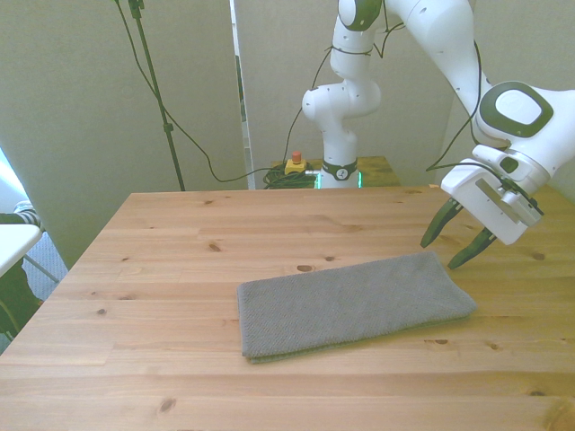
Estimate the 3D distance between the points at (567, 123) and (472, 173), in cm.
16.2
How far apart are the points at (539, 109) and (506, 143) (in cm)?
8.2
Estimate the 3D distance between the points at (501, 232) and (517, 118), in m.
0.20
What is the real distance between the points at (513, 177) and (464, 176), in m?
0.08
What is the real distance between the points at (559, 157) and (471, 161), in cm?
13.4
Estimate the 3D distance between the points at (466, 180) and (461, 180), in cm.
0.9
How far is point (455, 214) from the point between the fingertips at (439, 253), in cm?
8.7
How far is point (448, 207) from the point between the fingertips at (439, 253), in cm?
9.6
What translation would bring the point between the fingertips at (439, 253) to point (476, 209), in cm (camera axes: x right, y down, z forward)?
4.3, -8.3, -5.0
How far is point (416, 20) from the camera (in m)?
0.67
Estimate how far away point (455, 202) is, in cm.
60.7
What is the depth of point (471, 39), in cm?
68.1
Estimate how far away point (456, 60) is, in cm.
70.6
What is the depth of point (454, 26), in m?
0.65
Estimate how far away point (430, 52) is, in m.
0.70
